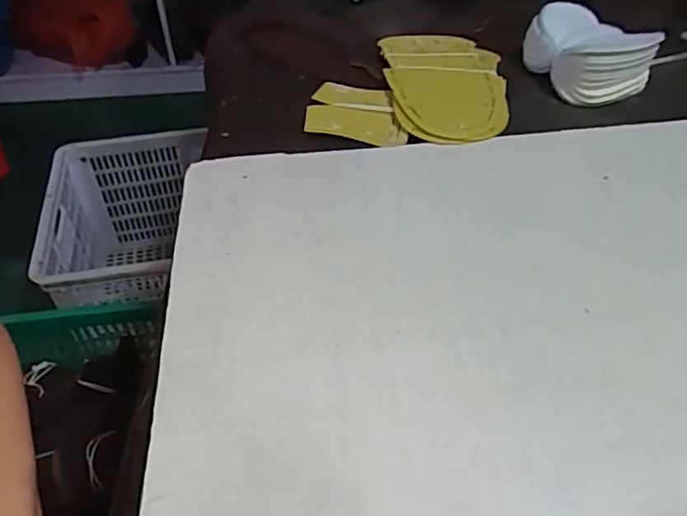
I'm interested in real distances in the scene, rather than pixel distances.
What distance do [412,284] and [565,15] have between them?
13.92 inches

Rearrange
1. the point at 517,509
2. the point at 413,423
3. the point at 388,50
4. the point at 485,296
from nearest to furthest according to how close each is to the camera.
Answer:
the point at 517,509 → the point at 413,423 → the point at 485,296 → the point at 388,50

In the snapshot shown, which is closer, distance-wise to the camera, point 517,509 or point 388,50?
point 517,509

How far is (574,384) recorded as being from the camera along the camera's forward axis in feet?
0.96

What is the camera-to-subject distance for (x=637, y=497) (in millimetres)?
253

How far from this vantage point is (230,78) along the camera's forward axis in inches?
24.07

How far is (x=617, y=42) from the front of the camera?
490mm

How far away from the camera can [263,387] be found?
291 millimetres

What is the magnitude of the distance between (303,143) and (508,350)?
0.22 metres

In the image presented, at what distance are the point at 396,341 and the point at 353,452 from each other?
68 mm

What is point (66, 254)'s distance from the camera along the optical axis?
1214 millimetres

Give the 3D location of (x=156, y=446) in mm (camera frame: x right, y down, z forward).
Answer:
(-87, 88, 269)

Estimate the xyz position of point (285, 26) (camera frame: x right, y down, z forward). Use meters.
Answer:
(-0.061, -0.244, 0.610)

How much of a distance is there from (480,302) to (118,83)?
2095 millimetres

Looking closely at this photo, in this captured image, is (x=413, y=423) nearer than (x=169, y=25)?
Yes

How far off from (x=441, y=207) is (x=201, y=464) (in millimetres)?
226

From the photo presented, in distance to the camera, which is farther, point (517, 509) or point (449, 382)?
point (449, 382)

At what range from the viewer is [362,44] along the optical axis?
575 mm

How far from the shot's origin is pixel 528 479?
0.852ft

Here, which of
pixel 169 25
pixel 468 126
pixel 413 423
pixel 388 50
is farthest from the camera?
pixel 169 25

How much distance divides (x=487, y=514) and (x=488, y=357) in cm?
8.5

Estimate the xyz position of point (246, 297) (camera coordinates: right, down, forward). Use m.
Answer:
(-0.057, 0.023, 0.337)

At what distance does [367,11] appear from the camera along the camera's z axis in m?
0.68
